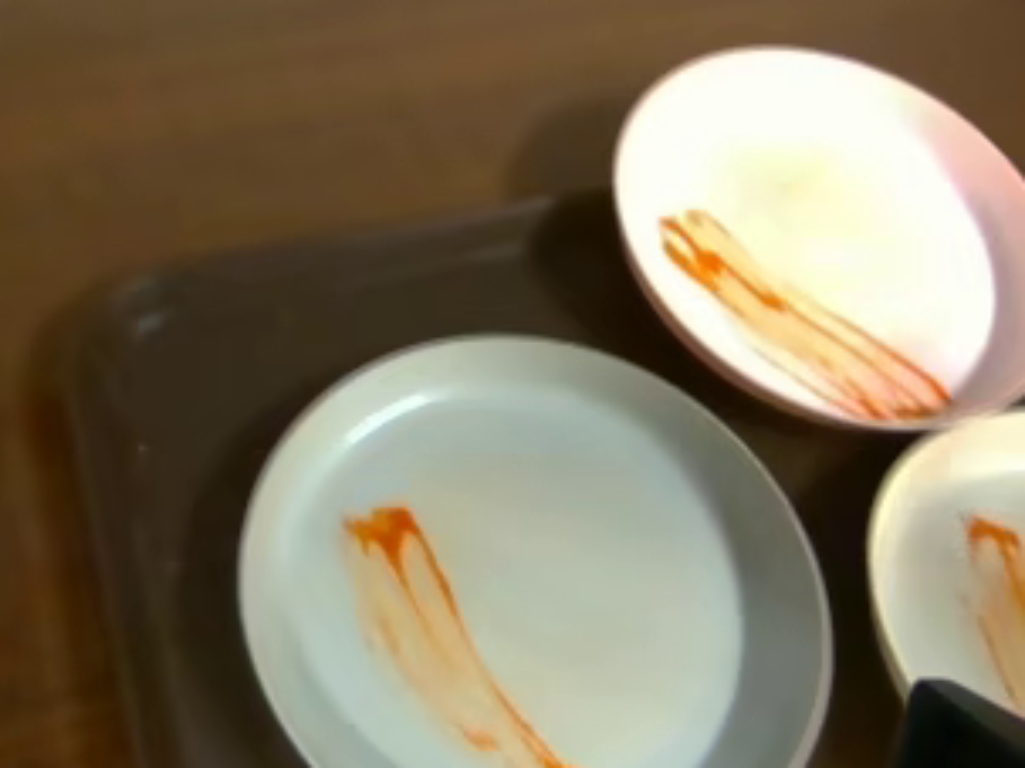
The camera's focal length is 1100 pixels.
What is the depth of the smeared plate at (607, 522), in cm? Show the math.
True size ≈ 18.7 cm
Edge pixels: (245, 615), (827, 615)
Apparent size = 827 − 245 = 582 px
Depth = focal length × true size / apparent size = 1100 × 18.7 / 582 = 35.3 cm
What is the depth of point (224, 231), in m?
0.462
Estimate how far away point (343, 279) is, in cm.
44.7
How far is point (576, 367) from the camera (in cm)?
40.7
